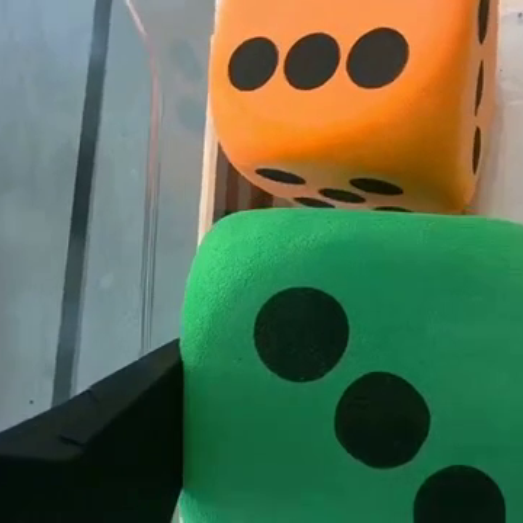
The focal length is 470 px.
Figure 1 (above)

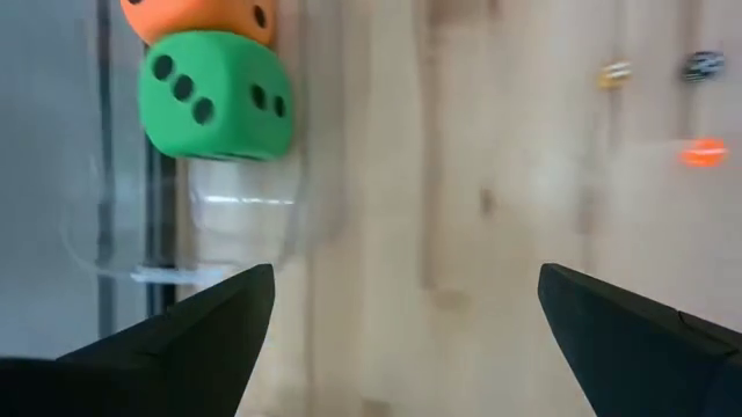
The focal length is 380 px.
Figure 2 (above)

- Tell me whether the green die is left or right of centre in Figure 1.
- Right.
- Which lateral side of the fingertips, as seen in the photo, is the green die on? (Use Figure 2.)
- Left.
